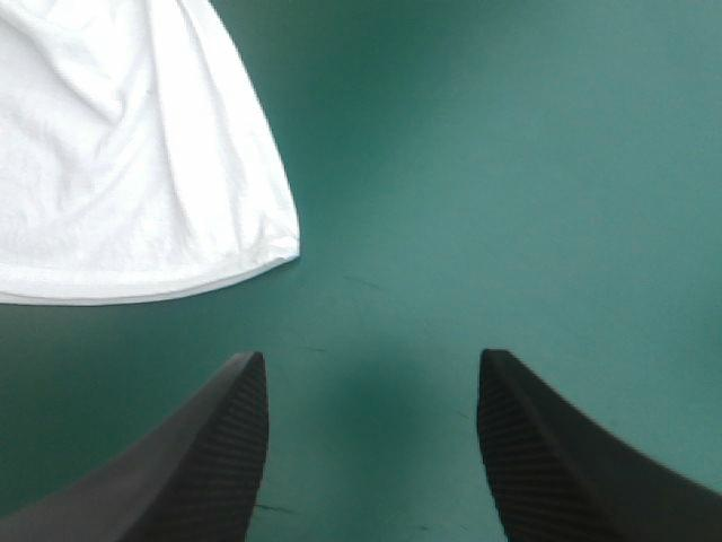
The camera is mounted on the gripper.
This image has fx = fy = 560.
Question: the depth at pixel [715, 293]?
(A) 304 millimeters (B) 39 millimeters (C) 78 millimeters (D) 153 millimeters
Answer: A

Question: Range to pixel [379, 338]?
(A) 202 millimeters (B) 443 millimeters (C) 300 millimeters (D) 137 millimeters
Answer: C

Question: how far apart pixel [587, 90] and pixel [715, 293]
(A) 134 millimeters (B) 61 millimeters
Answer: A

Question: Estimate how far from the lens pixel [280, 191] is.
(A) 200 millimeters (B) 127 millimeters (C) 81 millimeters (D) 316 millimeters
Answer: D

Question: how far is it pixel [170, 59] to pixel [280, 191]
(A) 201 millimeters (B) 104 millimeters
Answer: B

